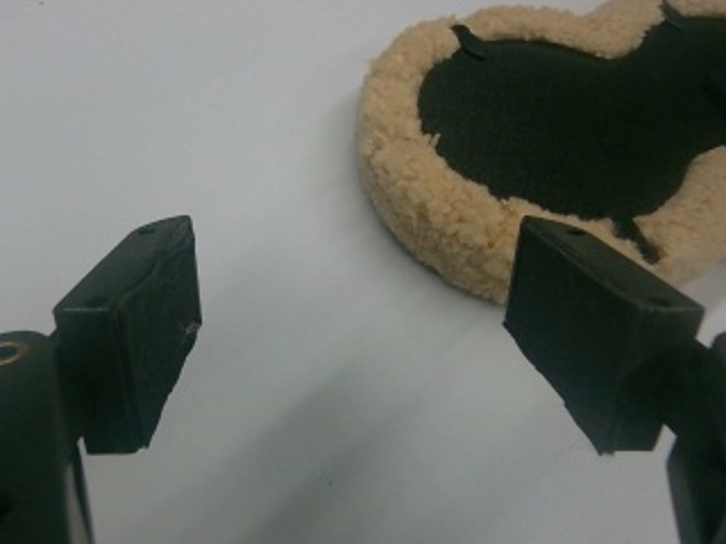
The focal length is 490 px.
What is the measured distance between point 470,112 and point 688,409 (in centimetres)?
12.9

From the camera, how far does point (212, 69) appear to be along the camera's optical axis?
0.224m

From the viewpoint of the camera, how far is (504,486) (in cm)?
13.7

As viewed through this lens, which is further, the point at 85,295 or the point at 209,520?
the point at 209,520

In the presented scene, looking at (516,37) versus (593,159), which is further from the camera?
(516,37)

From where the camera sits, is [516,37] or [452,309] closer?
[452,309]

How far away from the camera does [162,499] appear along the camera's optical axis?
12.5 centimetres

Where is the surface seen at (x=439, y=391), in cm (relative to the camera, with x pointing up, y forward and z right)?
(-3.6, 15.0, 2.3)

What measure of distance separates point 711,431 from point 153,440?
0.412 ft

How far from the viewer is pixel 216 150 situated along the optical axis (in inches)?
7.69

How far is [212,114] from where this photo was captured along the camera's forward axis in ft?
0.678

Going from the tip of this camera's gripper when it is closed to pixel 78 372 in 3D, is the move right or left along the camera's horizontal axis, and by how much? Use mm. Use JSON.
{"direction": "left", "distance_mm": 41}

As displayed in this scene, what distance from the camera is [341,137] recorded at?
0.675 ft

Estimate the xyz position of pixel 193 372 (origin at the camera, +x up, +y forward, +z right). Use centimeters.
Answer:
(-3.0, 14.5, -5.1)

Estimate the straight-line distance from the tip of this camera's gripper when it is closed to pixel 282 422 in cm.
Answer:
6.1

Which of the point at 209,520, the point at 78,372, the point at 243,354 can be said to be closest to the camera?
the point at 78,372

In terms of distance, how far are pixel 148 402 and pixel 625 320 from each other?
0.077 metres

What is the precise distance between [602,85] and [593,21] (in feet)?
0.119

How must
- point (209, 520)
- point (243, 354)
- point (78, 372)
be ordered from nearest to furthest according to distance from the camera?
point (78, 372) < point (209, 520) < point (243, 354)

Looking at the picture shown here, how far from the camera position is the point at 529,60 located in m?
0.194

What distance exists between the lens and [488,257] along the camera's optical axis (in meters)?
0.151

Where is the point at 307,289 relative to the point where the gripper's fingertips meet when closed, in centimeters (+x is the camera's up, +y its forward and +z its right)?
(-1.0, 5.7, -1.5)

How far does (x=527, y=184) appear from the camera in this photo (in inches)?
6.34

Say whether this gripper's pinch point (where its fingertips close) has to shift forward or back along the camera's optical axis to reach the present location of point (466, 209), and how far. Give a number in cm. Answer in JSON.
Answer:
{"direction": "forward", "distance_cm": 4.5}

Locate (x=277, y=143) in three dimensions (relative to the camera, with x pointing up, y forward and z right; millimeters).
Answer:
(53, 200, -35)

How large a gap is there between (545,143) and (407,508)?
0.124 meters

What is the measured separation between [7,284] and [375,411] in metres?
0.127
